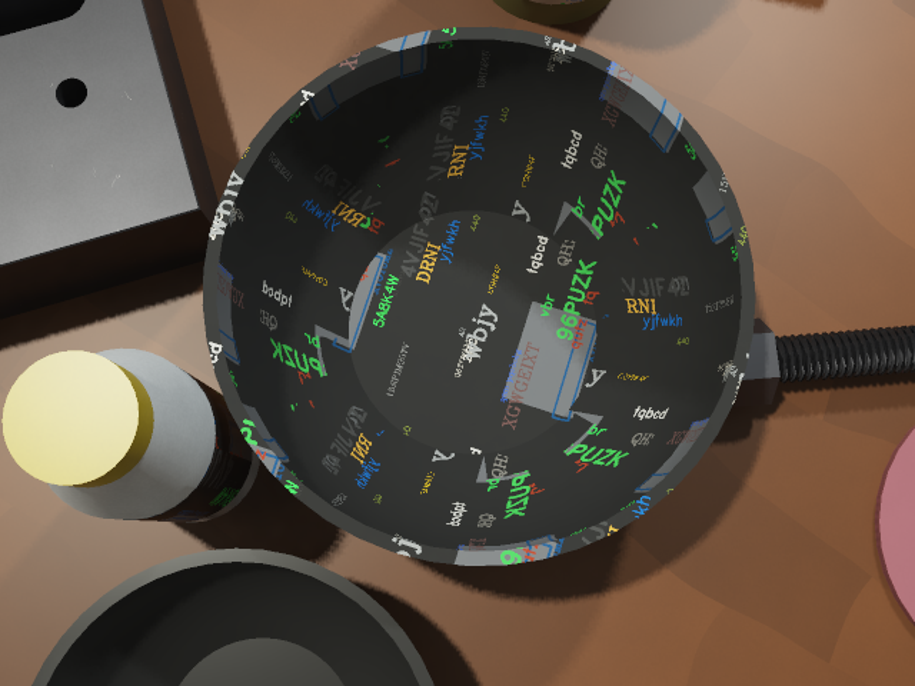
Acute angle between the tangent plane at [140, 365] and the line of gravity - 20 degrees
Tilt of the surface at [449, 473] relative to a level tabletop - 49 degrees
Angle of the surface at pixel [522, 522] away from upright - 23 degrees
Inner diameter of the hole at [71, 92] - 1 cm
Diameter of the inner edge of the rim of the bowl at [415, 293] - 14 cm
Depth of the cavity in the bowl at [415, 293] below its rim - 7 cm
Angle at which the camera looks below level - 80 degrees
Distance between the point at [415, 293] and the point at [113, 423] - 14 cm
